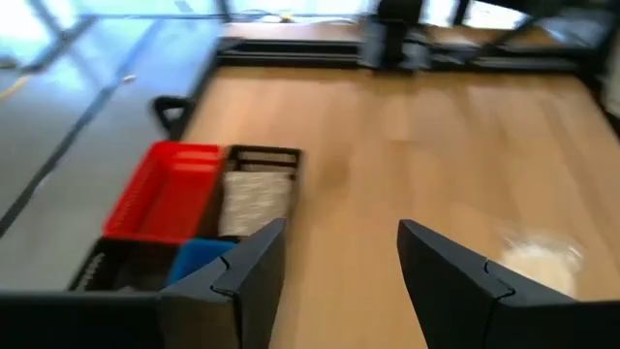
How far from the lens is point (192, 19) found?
2428mm

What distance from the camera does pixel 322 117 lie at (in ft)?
1.832

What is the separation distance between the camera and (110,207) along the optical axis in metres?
1.453

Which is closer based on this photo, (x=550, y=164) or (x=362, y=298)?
(x=362, y=298)

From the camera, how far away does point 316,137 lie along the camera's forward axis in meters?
0.530

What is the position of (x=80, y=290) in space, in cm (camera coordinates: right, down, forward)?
(-26.4, 12.8, 35.3)

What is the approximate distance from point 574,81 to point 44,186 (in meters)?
2.076

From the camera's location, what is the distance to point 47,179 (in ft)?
5.140

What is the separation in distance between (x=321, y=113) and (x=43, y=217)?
156.6 cm

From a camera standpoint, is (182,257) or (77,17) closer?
(182,257)

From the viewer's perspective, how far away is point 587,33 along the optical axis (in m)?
0.625

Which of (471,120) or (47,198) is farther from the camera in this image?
(47,198)

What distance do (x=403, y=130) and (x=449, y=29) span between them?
1.102 feet

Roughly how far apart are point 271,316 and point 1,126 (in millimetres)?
2523

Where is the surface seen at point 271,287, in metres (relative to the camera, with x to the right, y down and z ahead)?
(-0.011, 0.029, 0.083)

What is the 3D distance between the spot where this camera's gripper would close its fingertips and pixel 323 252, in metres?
0.307

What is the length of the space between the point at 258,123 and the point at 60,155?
1.669 m

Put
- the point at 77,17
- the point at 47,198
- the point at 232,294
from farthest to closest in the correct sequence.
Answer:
the point at 77,17
the point at 47,198
the point at 232,294

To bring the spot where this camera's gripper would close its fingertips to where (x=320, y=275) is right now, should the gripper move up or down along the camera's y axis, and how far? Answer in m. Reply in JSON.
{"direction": "down", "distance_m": 0.102}

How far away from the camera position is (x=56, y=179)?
1.564m

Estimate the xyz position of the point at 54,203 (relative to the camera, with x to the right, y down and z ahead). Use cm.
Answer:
(-123.4, 12.1, 148.2)

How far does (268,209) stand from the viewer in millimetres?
423

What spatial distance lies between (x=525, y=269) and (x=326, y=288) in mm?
235

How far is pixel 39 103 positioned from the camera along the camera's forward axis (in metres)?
1.926

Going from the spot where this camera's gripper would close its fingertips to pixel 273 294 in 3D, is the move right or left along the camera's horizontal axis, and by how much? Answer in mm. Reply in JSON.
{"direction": "left", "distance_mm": 21}

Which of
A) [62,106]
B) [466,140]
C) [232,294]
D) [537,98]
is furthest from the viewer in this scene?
[62,106]

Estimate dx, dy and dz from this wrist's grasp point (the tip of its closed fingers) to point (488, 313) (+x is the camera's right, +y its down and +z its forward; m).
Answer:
(0.023, 0.007, -0.051)
